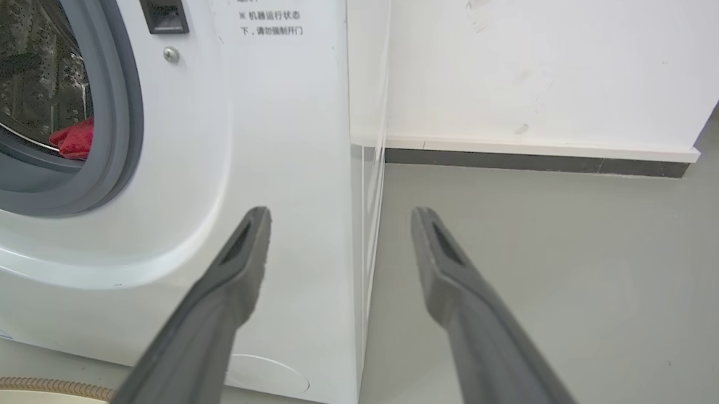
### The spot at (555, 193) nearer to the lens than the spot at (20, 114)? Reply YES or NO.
NO

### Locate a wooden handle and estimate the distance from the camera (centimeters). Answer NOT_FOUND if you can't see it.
NOT_FOUND

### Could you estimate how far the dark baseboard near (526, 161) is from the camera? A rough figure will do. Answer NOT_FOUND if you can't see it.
86 centimetres

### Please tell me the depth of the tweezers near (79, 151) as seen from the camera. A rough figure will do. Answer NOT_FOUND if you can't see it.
NOT_FOUND

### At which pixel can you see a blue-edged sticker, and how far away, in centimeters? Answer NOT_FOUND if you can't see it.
NOT_FOUND

